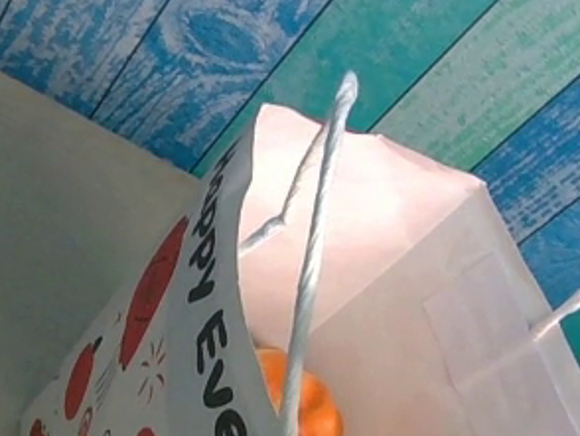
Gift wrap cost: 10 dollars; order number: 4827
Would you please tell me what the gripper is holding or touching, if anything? No gripper can be made out in the photo, so nothing is seen being held or touched.
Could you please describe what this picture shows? An open white paper bag with twisted rope handles, red drawings and black lettering stands against blue and green wooden boards, with a rounded orange object partly visible inside it.
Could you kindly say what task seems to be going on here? Possibly packing or unpacking a paper bag
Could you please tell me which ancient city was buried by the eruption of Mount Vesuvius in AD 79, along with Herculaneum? Pompeii was buried by that eruption.
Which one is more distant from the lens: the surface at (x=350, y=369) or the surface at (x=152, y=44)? The surface at (x=152, y=44).
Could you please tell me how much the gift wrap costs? The gift wrap costs 10 dollars.
